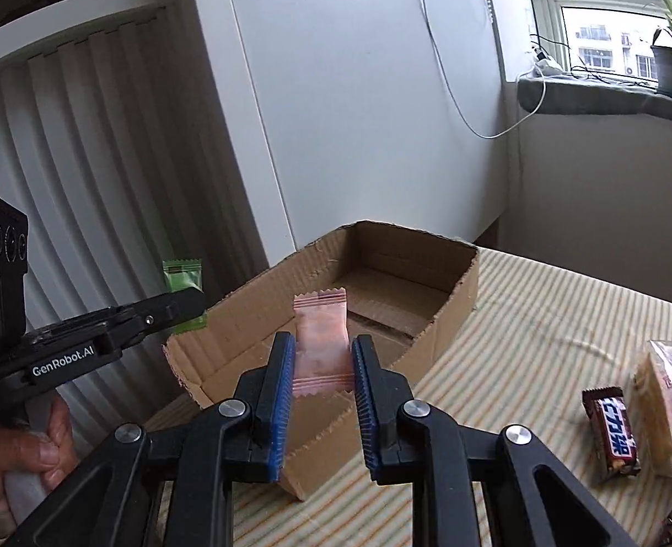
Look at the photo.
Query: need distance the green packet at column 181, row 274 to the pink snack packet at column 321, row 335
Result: I get 11.7 cm.
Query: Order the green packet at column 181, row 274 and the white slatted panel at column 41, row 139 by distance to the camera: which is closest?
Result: The green packet, by the look of it.
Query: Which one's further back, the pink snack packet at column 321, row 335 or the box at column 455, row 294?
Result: The box lies farther out.
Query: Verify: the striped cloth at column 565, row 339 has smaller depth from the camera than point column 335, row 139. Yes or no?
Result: Yes
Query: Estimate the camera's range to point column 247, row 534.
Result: Depth: 16.7 cm.
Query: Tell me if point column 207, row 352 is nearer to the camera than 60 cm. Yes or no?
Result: Yes
